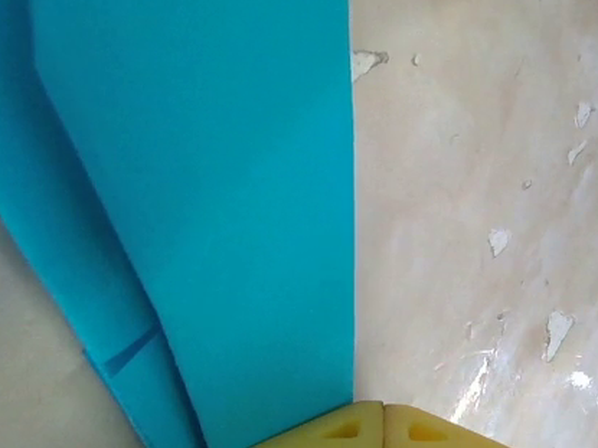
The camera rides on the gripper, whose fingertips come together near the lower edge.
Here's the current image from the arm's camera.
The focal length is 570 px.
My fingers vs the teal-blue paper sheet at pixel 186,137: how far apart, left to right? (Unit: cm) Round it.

2cm to the left.

